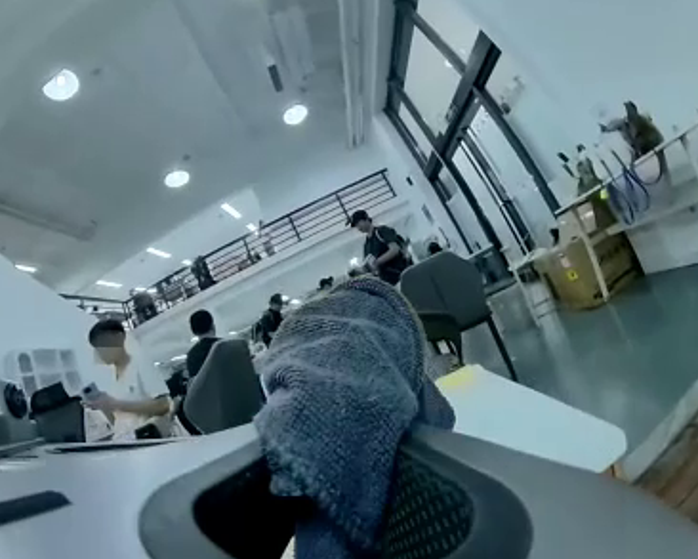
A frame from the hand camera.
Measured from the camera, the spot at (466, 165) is 4.20 meters away.
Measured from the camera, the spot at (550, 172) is 2.70 meters away.
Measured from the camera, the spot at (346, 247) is 6.26 meters away.
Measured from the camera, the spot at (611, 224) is 1.65 meters away.
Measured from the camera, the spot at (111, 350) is 1.31 meters away.
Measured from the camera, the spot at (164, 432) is 1.22 meters away.
